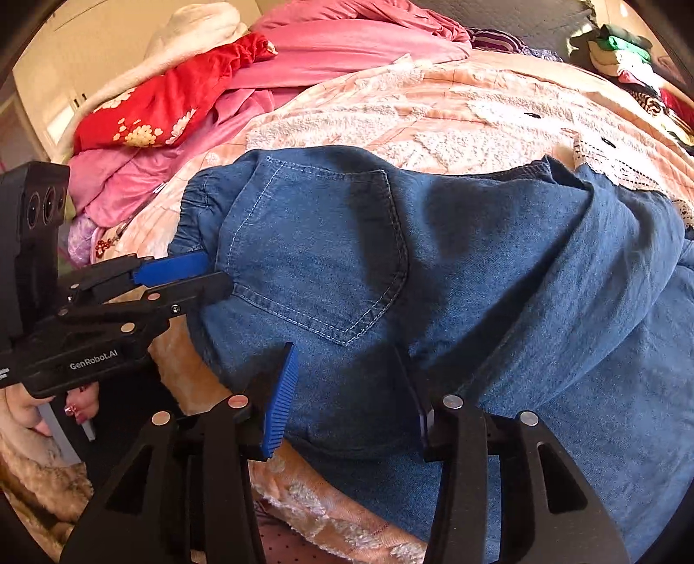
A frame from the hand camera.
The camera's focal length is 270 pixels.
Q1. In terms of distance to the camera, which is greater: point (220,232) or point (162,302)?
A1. point (220,232)

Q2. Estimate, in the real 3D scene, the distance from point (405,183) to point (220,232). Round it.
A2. 0.11m

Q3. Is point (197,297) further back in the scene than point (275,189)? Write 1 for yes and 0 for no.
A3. 0

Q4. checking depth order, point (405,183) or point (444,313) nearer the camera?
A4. point (444,313)

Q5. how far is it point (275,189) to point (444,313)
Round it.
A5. 0.12m

